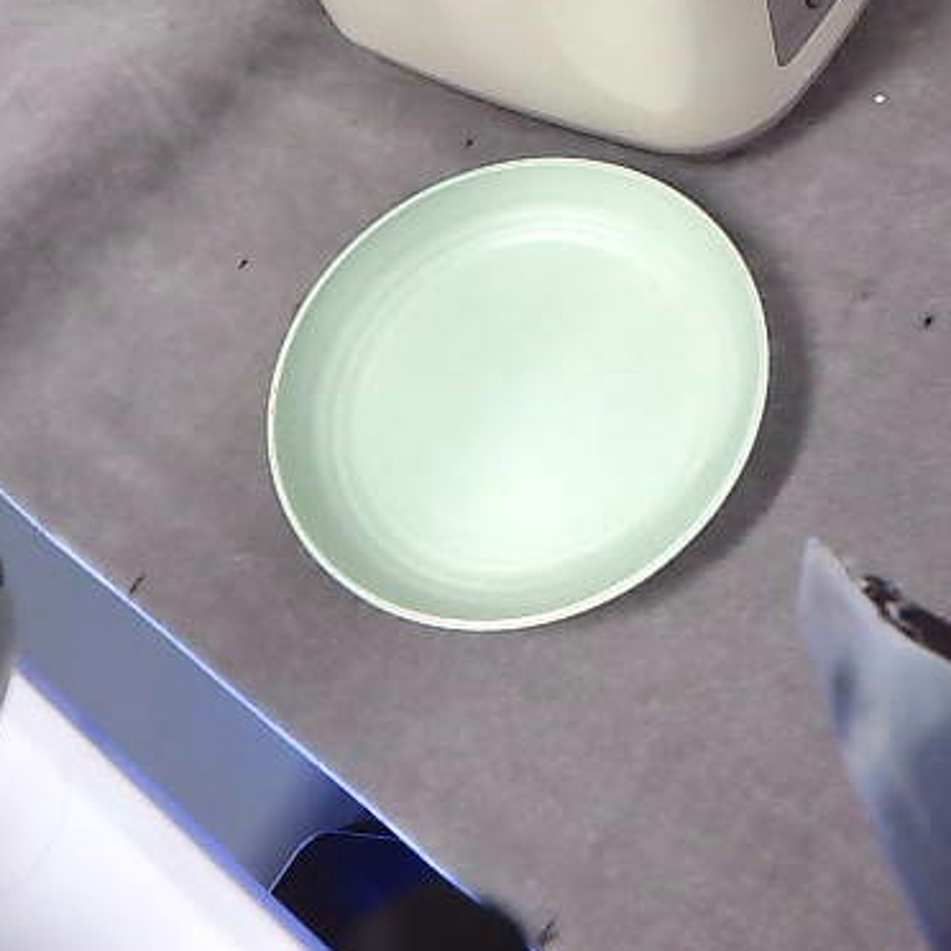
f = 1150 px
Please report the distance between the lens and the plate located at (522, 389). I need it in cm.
45.6 cm.
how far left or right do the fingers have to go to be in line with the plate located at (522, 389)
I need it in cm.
Right: 4.2 cm.
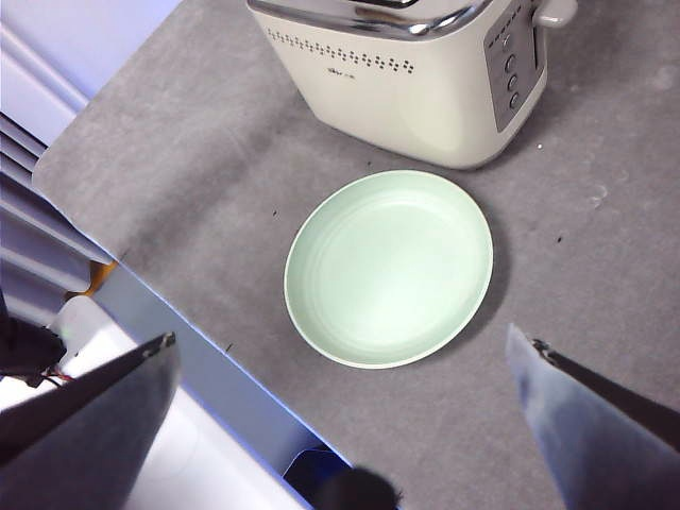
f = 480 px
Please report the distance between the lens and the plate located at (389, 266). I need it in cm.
45.4 cm.
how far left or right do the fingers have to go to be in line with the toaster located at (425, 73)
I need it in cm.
Right: 5.9 cm.
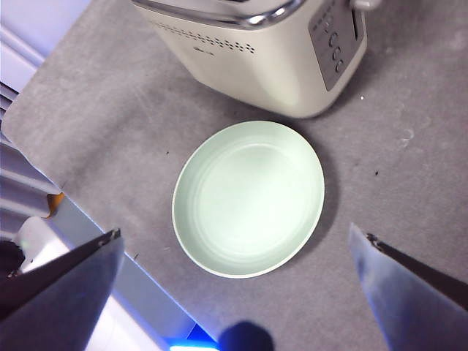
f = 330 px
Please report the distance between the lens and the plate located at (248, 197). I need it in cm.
41.4 cm.
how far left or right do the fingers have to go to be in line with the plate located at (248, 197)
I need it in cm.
Right: 1.2 cm.
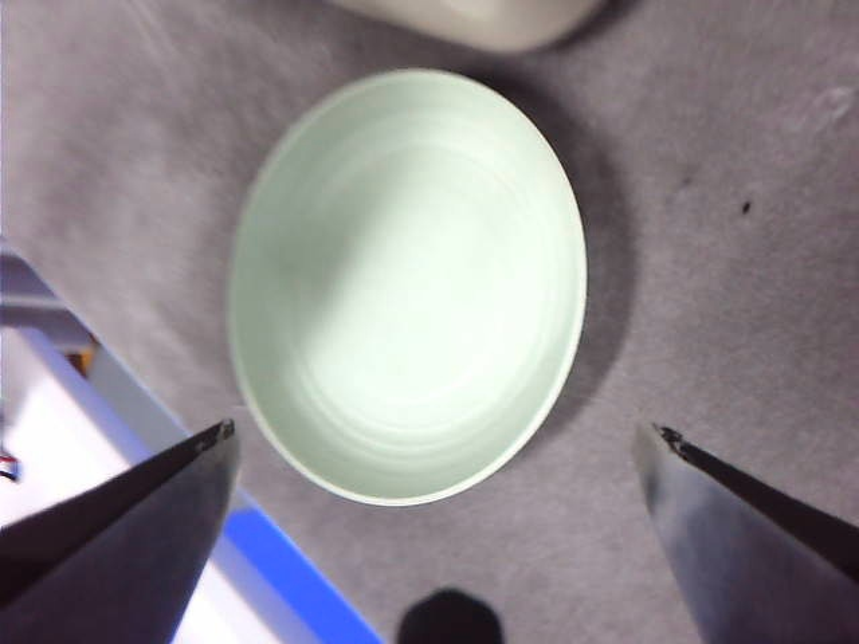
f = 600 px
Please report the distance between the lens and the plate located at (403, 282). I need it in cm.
29.5 cm.
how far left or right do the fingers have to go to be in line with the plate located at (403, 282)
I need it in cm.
Left: 1.8 cm.
